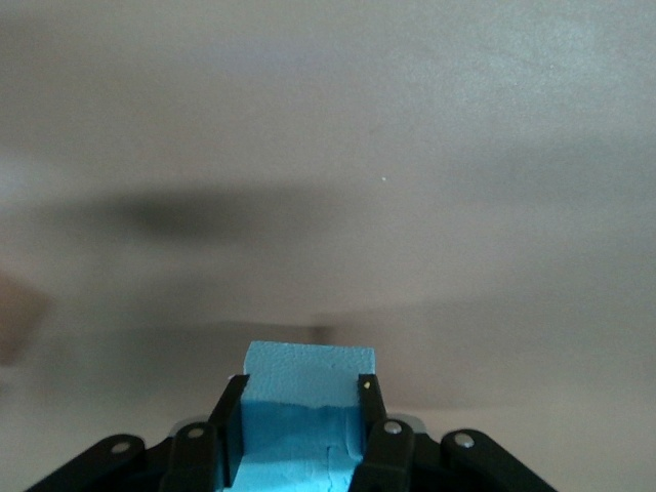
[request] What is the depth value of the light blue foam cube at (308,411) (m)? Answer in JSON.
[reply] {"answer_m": 0.142}
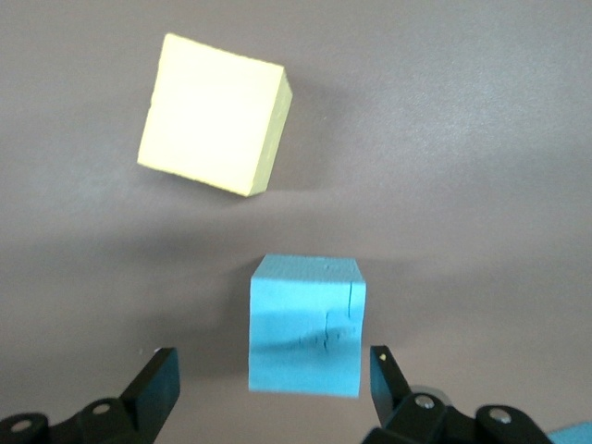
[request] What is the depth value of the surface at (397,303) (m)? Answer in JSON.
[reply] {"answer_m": 0.236}
